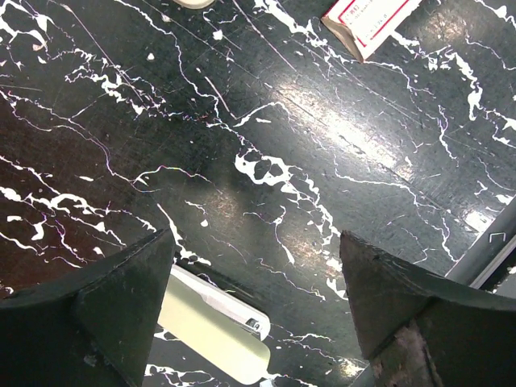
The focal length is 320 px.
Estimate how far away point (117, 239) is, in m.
0.251
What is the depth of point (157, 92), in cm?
22.2
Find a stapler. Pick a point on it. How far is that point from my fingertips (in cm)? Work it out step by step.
Where the fingertips would meet: pixel (255, 237), depth ≈ 14.9 cm
Stapler: pixel (214, 326), depth ≈ 21.9 cm
Forward = object depth − fingertip depth = 21.9 − 14.9 = 7.0 cm
Right of the fingertips ≈ -3.0 cm
Down from the fingertips ≈ 7.2 cm
Total distance = √(forward² + right² + down²) = √(7.0² + (-3.0)² + 7.2²) = 10.5 cm
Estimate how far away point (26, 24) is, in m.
0.210
